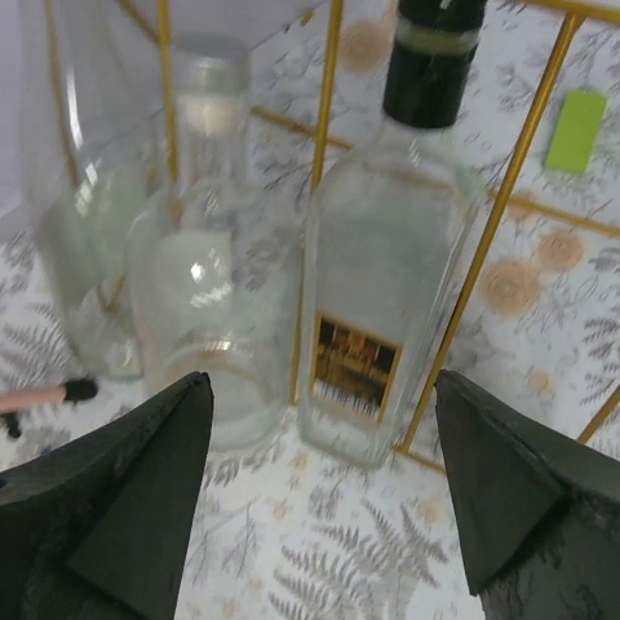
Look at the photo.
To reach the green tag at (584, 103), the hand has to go right.
